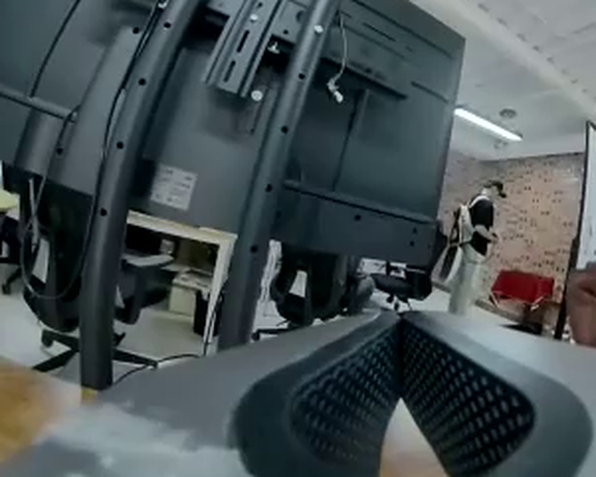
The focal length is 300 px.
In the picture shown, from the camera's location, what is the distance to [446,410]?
8.4 cm

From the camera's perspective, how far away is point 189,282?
245.4 cm

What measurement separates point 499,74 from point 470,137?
1.573 metres

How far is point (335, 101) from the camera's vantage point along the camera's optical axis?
0.575 metres

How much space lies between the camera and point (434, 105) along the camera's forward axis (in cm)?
64.2

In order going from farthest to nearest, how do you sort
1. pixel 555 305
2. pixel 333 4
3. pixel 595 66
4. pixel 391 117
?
pixel 555 305
pixel 595 66
pixel 391 117
pixel 333 4

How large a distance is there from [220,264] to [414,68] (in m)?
1.704

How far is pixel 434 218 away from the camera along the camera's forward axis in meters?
0.683

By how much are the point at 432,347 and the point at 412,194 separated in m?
0.626

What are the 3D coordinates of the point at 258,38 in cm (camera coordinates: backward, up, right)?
(-44.0, 32.6, -8.4)

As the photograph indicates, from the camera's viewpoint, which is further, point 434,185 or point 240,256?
point 434,185

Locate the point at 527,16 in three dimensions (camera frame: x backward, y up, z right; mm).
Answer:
(-1411, 1668, 1703)

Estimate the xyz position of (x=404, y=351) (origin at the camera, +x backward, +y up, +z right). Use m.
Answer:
(-0.105, -0.042, 0.036)

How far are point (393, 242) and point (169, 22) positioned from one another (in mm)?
577

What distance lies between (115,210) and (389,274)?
298.6 centimetres

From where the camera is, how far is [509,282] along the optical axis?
3185 millimetres

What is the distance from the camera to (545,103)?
91.91 inches

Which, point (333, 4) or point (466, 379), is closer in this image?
point (466, 379)

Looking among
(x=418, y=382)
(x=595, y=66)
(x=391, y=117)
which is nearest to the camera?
(x=418, y=382)

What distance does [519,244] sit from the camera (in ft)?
10.752

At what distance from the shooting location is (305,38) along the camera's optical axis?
420 mm

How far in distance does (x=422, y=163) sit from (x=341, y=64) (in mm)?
320
